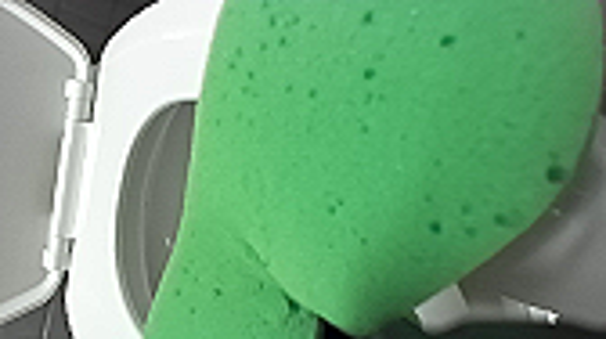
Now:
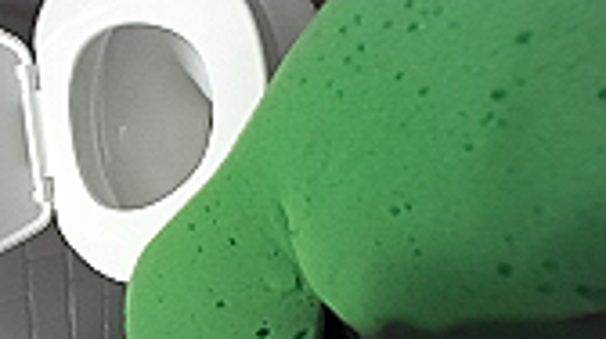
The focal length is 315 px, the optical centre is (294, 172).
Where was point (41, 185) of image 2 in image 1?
[56, 245]
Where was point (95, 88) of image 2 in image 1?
[163, 132]
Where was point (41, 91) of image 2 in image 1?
[91, 124]
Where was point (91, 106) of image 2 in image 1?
[152, 155]
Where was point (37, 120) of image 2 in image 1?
[76, 160]
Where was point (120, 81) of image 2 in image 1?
[195, 123]
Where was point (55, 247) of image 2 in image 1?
hidden
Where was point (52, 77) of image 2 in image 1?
[113, 113]
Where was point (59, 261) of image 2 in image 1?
hidden
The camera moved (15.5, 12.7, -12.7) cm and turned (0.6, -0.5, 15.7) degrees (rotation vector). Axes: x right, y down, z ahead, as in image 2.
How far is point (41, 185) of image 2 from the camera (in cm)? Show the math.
Same point in image 1: (56, 245)
Lens distortion: small
Corrected for the turn = (56, 245) rotated by (-0.6, 0.5, -15.7) degrees = (88, 309)
Disparity in y = 309 - 185 = 124 px
Pixels from centre = 309 - 172 = 137 px
Depth = (focal length · move down - pixels from centre · move ahead) / disparity = (315 · 12.7 - 137 · (-12.7)) / 124 = (4000.5 - (-1739.9)) / 124 = 5740.4 / 124 = 46.3 cm
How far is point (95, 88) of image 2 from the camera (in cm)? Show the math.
Same point in image 1: (163, 132)
Lens distortion: small
Corrected for the turn = (163, 132) rotated by (-0.6, 0.5, -15.7) degrees = (161, 172)
Disparity in y = 172 - 88 = 84 px
Pixels from centre = 172 - 172 = 0 px
Depth = (focal length · move down - pixels from centre · move ahead) / disparity = (315 · 12.7 - 0 · (-12.7)) / 84 = (4000.5 - 0) / 84 = 4000.5 / 84 = 47.6 cm
